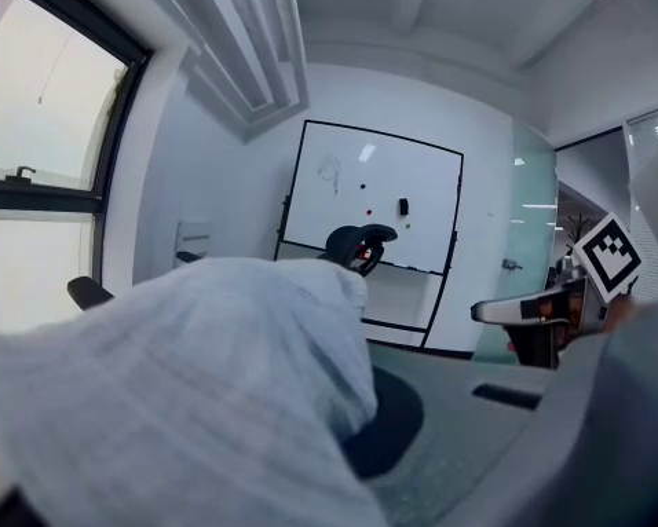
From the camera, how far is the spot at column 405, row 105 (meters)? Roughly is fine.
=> Roughly 1.56 m from the viewpoint.
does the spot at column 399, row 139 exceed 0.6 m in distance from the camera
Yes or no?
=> Yes
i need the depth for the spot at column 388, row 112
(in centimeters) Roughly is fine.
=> About 156 cm from the camera.
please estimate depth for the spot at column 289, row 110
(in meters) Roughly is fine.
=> 1.53 m, roughly.
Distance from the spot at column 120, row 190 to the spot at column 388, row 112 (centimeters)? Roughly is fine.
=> About 207 cm apart.
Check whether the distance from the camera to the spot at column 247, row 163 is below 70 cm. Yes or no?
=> No
